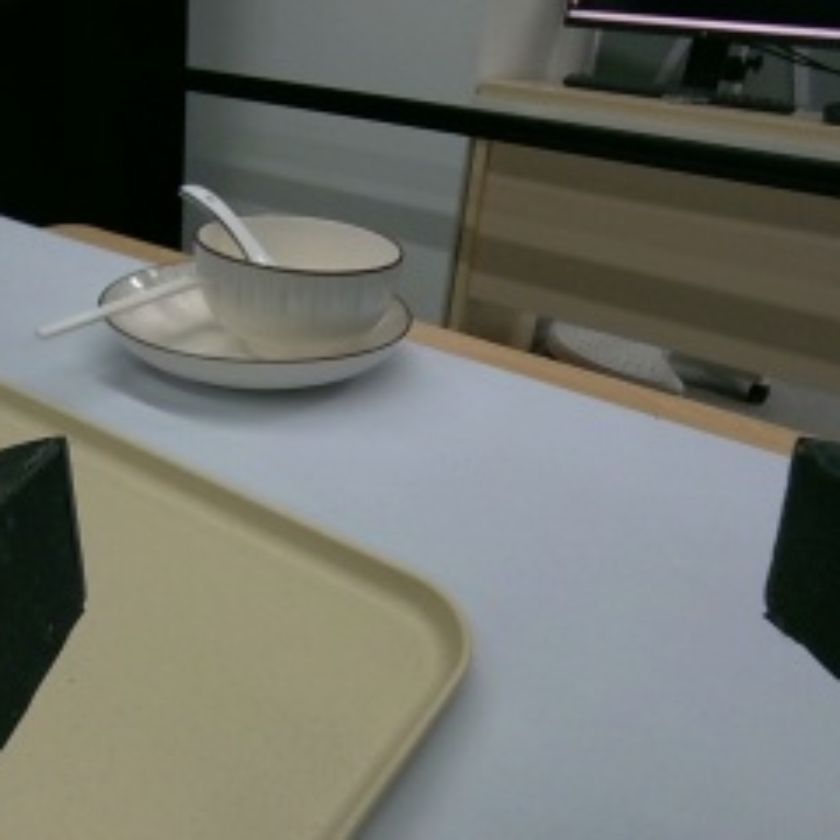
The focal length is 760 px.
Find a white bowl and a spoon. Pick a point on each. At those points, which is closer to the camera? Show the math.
White bowl: at (302, 306), depth ≈ 38.3 cm
Spoon: at (194, 194), depth ≈ 44.5 cm
Depths: 38.3 < 44.5
Closer to the camera: white bowl
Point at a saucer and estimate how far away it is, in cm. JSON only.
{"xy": [229, 365], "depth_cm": 37.4}
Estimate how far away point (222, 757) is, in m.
0.203
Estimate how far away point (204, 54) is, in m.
1.538
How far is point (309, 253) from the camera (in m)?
0.466
